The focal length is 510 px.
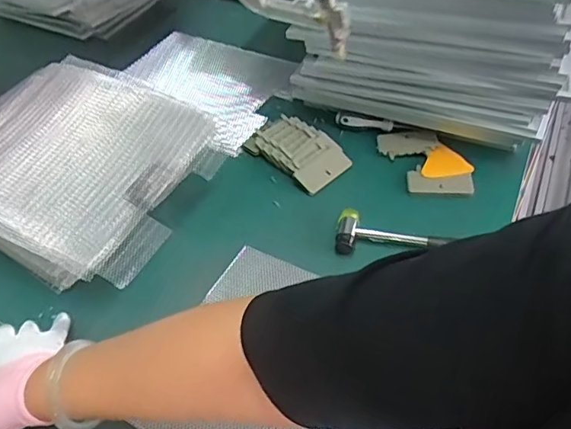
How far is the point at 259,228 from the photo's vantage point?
706 mm

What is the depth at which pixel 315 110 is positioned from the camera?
33.25 inches

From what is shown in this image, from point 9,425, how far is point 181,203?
36.0 cm

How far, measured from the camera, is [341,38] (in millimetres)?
357

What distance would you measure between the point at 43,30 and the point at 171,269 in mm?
718

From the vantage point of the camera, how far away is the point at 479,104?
67.6cm

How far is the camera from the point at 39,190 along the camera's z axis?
1.973ft

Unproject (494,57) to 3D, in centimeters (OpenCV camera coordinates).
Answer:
(26.0, -19.5, 63.1)

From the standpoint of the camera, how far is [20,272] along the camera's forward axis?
0.652m

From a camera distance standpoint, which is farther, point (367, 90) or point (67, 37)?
point (67, 37)

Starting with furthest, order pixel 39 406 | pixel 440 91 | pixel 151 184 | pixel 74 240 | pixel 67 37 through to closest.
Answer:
pixel 67 37 → pixel 440 91 → pixel 151 184 → pixel 74 240 → pixel 39 406

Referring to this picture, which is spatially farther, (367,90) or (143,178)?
(367,90)

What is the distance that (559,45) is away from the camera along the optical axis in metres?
0.595

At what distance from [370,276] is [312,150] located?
44.2 centimetres

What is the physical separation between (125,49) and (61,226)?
0.622 meters

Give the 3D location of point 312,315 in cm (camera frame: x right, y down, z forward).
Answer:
(1.8, 6.6, 32.8)

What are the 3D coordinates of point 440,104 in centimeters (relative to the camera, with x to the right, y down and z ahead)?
(21.3, -15.2, 69.7)

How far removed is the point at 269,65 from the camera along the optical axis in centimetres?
92.0

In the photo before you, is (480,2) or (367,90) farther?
(367,90)

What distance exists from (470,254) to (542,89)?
17.34 inches

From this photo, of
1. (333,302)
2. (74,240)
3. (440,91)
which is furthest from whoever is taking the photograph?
(440,91)

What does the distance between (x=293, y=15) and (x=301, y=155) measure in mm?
389

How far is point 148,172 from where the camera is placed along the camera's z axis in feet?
2.022
